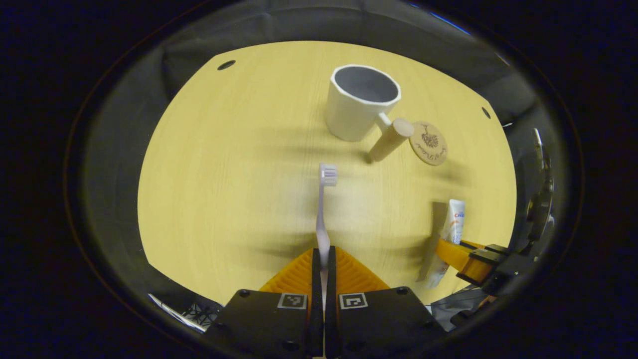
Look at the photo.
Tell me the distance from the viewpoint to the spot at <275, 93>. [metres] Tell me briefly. The camera sees the spot at <275, 93> at a depth of 0.264 m.
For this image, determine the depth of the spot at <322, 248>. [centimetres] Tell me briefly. Seen from the camera, the spot at <322, 248> lies at a depth of 13.1 cm.
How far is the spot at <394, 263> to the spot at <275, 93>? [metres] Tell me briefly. The spot at <394, 263> and the spot at <275, 93> sit about 0.413 m from each other.
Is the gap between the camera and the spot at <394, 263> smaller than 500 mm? Yes.
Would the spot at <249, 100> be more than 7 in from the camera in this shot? Yes.
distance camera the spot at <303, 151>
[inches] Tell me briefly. From the viewpoint of this photo, the spot at <303, 151> is 9.5 in away.
